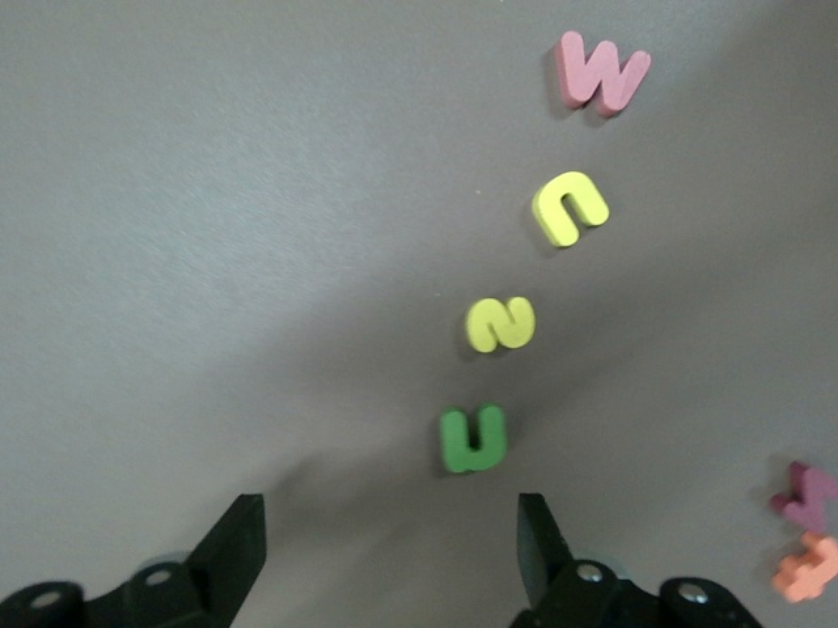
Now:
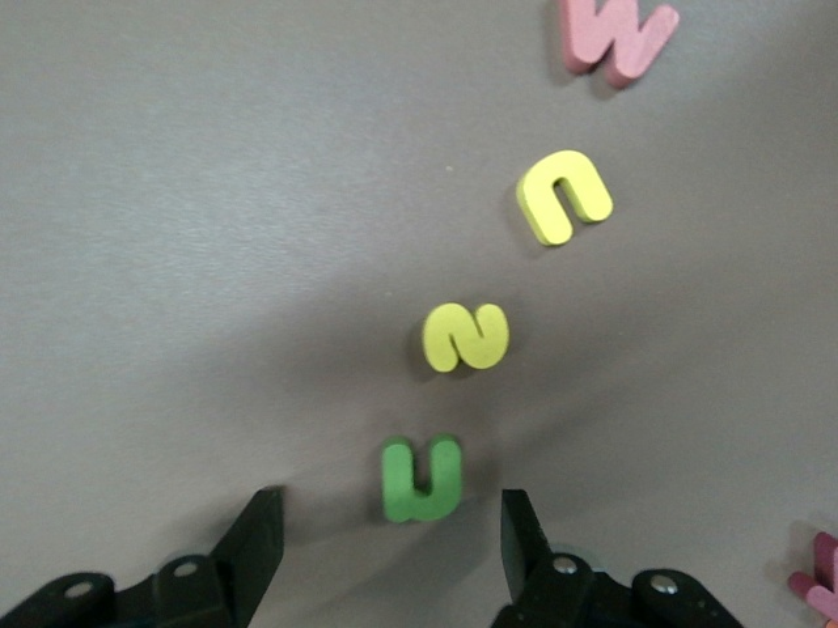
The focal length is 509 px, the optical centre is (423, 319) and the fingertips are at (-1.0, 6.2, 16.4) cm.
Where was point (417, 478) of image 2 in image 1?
[470, 437]
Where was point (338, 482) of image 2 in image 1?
[407, 444]
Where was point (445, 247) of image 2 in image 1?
[479, 254]
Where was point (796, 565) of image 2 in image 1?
[776, 489]
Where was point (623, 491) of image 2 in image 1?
[631, 439]
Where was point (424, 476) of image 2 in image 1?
[476, 436]
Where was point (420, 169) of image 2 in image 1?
[455, 194]
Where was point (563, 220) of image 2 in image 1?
[571, 226]
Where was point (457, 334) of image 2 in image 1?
[494, 322]
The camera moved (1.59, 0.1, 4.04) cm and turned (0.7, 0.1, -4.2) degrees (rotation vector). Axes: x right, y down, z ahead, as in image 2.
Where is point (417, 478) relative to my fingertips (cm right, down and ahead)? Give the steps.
Match in image 1: (470, 437)
Lens distortion: small
With the camera's turn undone = (470, 437) rotated by (-0.7, -0.1, 4.2) degrees = (460, 447)
Shift in x = 460 − 417 = 43 px
Pixels from centre = 460 − 423 = 37 px
Depth = (focal length × move right − pixels from centre × move ahead) ÷ shift = (509 × 1.59 − 37 × 4.04) ÷ 43 = (809.31 − 149.48) ÷ 43 = 659.83 ÷ 43 = 15.3 cm
Right of the camera = (x − centre x) × depth ÷ focal length = (417 − 423) × 15.3 ÷ 509 = -0.2 cm
Down from the camera = (y − centre y) × depth ÷ focal length = (478 − 319) × 15.3 ÷ 509 = 4.8 cm
Offset = (right, down, depth) − fingertips = (-0.2, 4.8, 15.3) − (-1.0, 6.2, 16.4) = (0.8, -1.4, -1.1) cm
Between the fingers? maybe
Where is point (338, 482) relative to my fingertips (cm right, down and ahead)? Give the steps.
Match in image 1: (407, 444)
Lens distortion: small
With the camera's turn undone = (407, 444) rotated by (-0.7, -0.1, 4.2) degrees = (397, 449)
Shift in x = 397 − 338 = 59 px
Pixels from centre = 397 − 423 = -26 px
Depth = (focal length × move right − pixels from centre × move ahead) ÷ shift = (509 × 1.59 − (-26) × 4.04) ÷ 59 = (809.31 − (-105.04)) ÷ 59 = 914.35 ÷ 59 = 15.5 cm
Right of the camera = (x − centre x) × depth ÷ focal length = (338 − 423) × 15.5 ÷ 509 = -2.6 cm
Down from the camera = (y − centre y) × depth ÷ focal length = (482 − 319) × 15.5 ÷ 509 = 5.0 cm
Offset = (right, down, depth) − fingertips = (-2.6, 5.0, 15.5) − (-1.0, 6.2, 16.4) = (-1.6, -1.2, -0.9) cm
Between the fingers? maybe
